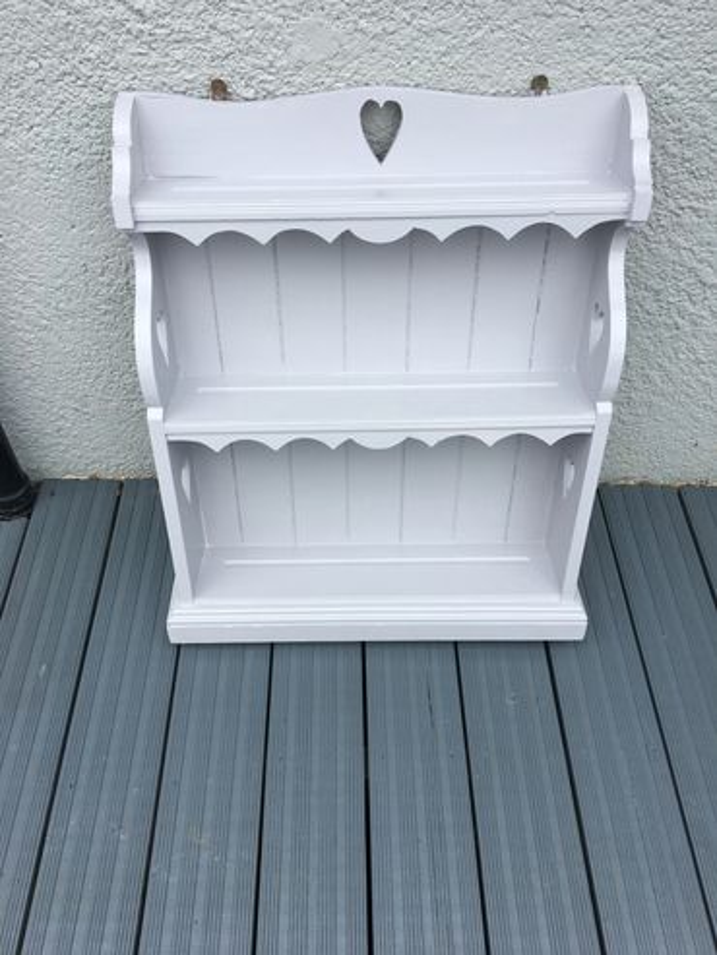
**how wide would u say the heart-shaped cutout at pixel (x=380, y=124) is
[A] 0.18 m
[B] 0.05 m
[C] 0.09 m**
B

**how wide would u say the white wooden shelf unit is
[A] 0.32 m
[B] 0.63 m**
B

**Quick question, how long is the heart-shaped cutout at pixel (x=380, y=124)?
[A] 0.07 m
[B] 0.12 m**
A

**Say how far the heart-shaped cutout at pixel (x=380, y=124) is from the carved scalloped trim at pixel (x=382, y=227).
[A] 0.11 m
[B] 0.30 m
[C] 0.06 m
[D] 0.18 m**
D

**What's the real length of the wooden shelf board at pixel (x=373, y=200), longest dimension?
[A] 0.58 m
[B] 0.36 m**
A

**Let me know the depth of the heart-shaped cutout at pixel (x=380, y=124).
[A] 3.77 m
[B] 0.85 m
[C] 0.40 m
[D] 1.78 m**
D

